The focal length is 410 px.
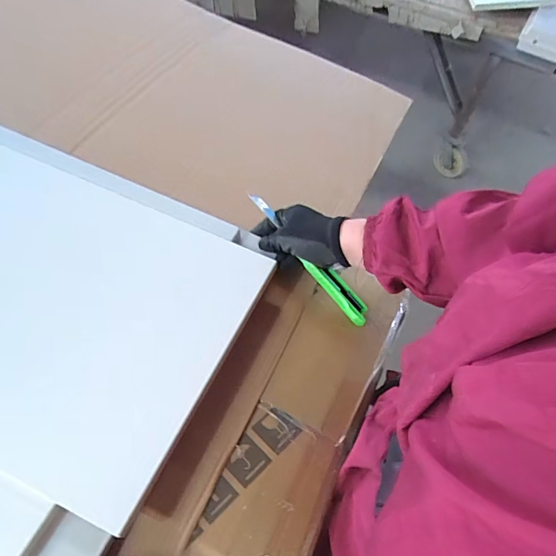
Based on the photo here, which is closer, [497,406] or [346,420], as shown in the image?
[497,406]

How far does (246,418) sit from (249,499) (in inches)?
3.37

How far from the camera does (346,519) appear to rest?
400 mm

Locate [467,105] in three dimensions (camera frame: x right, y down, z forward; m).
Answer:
(0.699, -0.614, 1.556)

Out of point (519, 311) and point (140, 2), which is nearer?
point (519, 311)

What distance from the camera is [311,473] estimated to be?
0.424 meters

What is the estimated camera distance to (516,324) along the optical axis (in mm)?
204

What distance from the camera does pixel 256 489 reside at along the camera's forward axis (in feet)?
1.343

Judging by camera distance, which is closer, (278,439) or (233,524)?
(233,524)

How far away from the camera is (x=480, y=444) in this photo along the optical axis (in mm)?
190

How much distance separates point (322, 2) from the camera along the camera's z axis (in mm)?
1468

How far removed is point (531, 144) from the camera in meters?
2.005

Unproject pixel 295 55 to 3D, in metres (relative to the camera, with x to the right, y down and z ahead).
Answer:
(0.041, -0.473, 0.947)

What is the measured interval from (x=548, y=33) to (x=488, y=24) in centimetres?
17.0

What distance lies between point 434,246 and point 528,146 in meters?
2.015

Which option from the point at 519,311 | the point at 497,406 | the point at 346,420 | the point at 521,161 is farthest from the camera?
the point at 521,161

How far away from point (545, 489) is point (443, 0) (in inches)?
62.34

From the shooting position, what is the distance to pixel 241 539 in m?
0.384

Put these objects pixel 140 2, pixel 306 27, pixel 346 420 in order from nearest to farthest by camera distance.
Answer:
pixel 346 420 < pixel 140 2 < pixel 306 27

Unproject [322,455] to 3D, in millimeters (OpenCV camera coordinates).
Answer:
(51, 203, 435)

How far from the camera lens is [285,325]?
51.4cm

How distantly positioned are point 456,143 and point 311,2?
728 millimetres

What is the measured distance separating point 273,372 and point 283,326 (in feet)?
0.209
